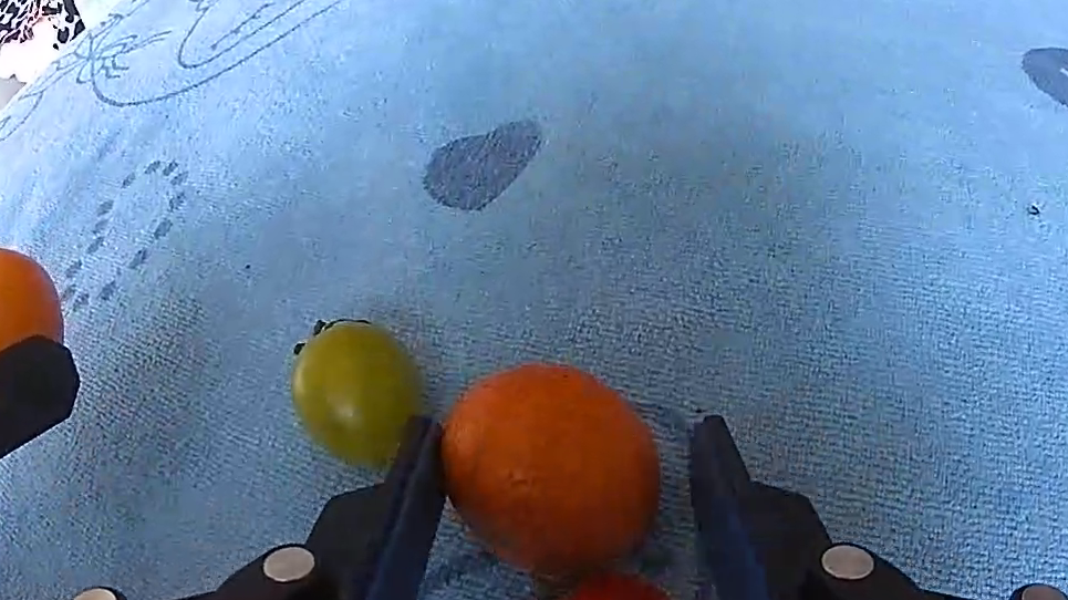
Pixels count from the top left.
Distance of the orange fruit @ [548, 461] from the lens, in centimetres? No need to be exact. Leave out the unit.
10
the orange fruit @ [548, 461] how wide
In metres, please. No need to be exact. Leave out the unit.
0.04
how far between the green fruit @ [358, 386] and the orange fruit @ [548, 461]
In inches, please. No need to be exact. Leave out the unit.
2
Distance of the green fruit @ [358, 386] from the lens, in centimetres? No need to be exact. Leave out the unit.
13
